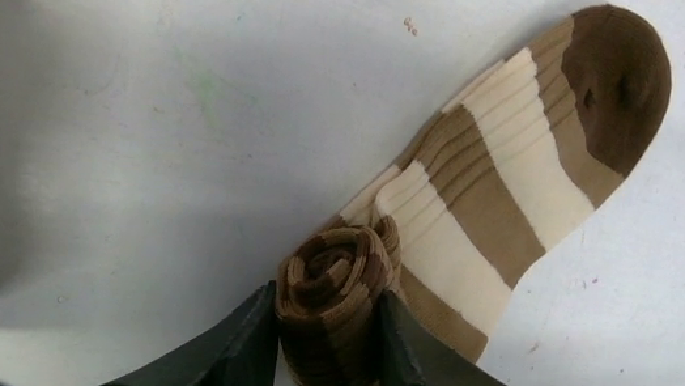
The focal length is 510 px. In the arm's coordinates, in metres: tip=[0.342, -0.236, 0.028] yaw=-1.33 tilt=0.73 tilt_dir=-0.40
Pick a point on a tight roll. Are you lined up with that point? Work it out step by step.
Tight roll: pixel (331, 281)
Going straight down, the gripper lands at: (328, 299)
Gap right in the image ≈ -0.005 m
Gap up in the image ≈ 0.010 m
Image right, in the arm's axes = (cos(yaw), sin(yaw)) = (cos(-1.33), sin(-1.33)) = (0.238, -0.971)
Image up, in the arm's axes = (-sin(yaw), cos(yaw)) = (0.971, 0.238)
Move = gap right × image right + gap up × image up = -0.005 × (0.238, -0.971) + 0.010 × (0.971, 0.238) = (0.009, 0.007) m
Target = tip + move = (0.342, -0.236) + (0.009, 0.007) = (0.351, -0.229) m
Distance to move = √(0.009² + 0.007²) = 0.011 m
Lined up (within 0.02 m)? 0.011 < 0.02, so yes
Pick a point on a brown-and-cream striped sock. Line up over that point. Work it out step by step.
Brown-and-cream striped sock: pixel (507, 170)
Going straight down, the gripper lands at: (328, 299)
Gap right in the image ≈ 0.075 m
Gap up in the image ≈ 0.030 m
Image right, in the arm's axes = (cos(yaw), sin(yaw)) = (cos(-1.33), sin(-1.33)) = (0.238, -0.971)
Image up, in the arm's axes = (-sin(yaw), cos(yaw)) = (0.971, 0.238)
Move = gap right × image right + gap up × image up = 0.075 × (0.238, -0.971) + 0.030 × (0.971, 0.238) = (0.047, -0.066) m
Target = tip + move = (0.342, -0.236) + (0.047, -0.066) = (0.389, -0.302) m
Distance to move = √(0.047² + (-0.066)²) = 0.081 m
Lined up before the move (within 0.02 m)? 0.081 ≥ 0.02, so no
